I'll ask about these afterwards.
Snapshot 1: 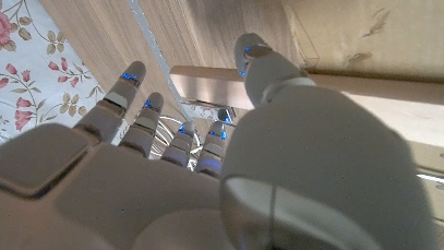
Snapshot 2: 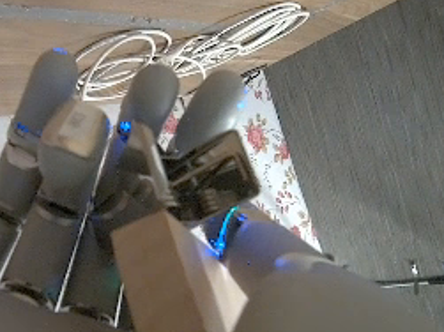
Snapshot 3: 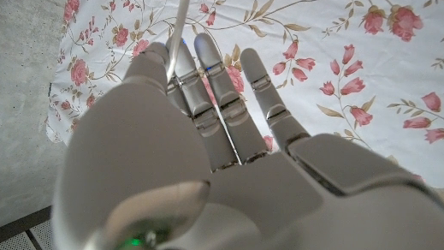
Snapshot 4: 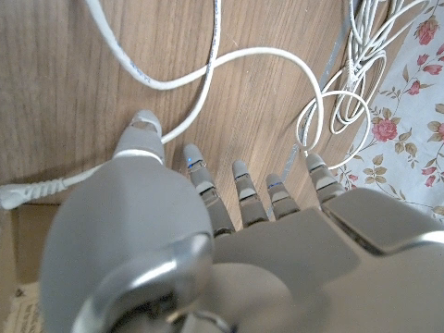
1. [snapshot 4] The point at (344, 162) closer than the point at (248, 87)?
no
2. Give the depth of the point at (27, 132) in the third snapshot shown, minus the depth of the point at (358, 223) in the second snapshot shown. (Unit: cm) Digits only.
-141.1
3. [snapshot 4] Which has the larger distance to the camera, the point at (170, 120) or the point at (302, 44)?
point at (302, 44)
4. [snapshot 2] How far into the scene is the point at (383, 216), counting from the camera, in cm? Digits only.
211.3
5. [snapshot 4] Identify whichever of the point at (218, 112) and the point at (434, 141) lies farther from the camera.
point at (434, 141)
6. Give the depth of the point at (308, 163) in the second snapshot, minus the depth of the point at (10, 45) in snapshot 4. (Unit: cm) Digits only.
212.9
